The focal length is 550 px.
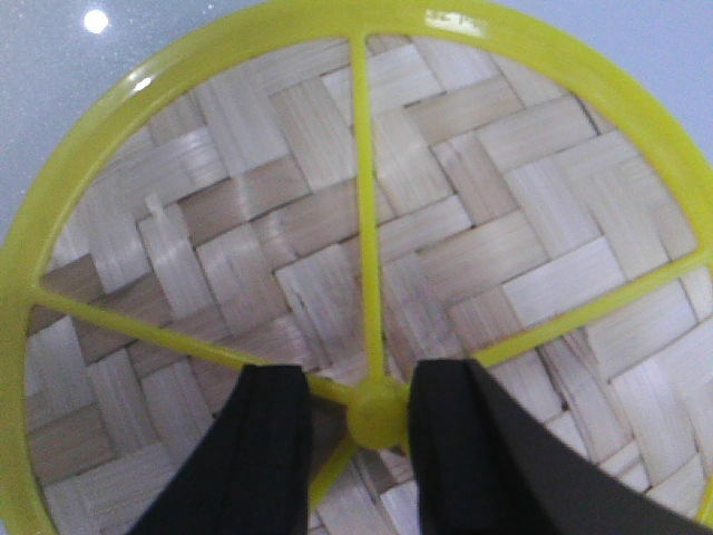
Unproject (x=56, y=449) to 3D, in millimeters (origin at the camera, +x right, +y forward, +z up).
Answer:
(-78, 146, -51)

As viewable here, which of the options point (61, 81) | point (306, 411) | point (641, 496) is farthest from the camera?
point (61, 81)

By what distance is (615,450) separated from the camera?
0.463ft

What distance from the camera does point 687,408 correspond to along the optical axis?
0.482 feet

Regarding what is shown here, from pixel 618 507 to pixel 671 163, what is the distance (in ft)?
0.374

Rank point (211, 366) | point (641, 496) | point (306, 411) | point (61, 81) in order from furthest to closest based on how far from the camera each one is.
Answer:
point (61, 81) > point (211, 366) > point (306, 411) > point (641, 496)

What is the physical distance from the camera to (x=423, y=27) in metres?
0.151

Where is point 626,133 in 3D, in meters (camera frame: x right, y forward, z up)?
(0.074, 0.150, 0.033)

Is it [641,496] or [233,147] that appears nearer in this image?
[641,496]

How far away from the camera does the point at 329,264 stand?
0.443 feet

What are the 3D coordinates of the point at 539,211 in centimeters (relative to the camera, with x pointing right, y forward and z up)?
(4.8, 14.1, 1.1)

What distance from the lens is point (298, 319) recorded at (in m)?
0.134

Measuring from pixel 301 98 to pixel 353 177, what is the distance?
2.6 cm

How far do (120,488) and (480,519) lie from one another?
4.09 inches

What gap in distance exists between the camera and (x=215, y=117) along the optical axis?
146 mm

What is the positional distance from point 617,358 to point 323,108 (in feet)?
0.325

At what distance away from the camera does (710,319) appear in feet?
0.488

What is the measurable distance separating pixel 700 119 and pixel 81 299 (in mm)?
190

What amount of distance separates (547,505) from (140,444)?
107mm

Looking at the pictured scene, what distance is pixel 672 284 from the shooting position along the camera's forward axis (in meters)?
0.146

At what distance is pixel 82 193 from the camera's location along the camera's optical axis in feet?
0.486

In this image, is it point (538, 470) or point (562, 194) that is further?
point (562, 194)
